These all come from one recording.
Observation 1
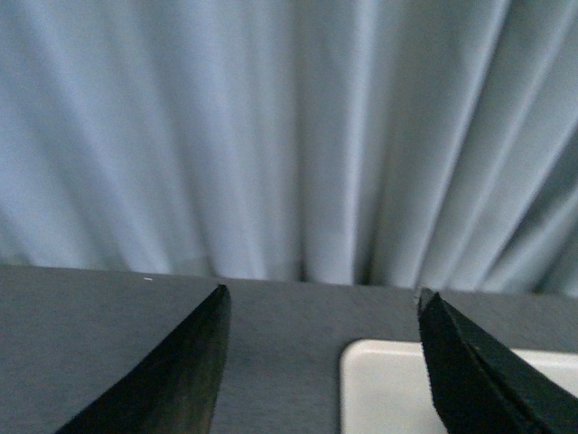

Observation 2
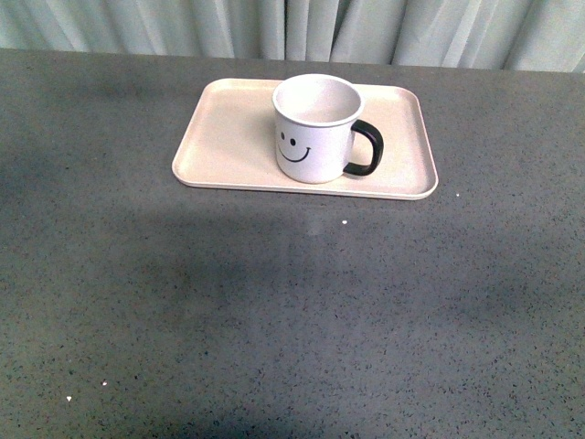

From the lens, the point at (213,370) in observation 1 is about 8 cm away.
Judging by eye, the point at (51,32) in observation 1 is 31 cm from the camera.
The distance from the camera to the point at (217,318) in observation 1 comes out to 8 cm.
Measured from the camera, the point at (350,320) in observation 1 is 43 cm away.
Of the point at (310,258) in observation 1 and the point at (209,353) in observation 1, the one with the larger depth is the point at (310,258) in observation 1.
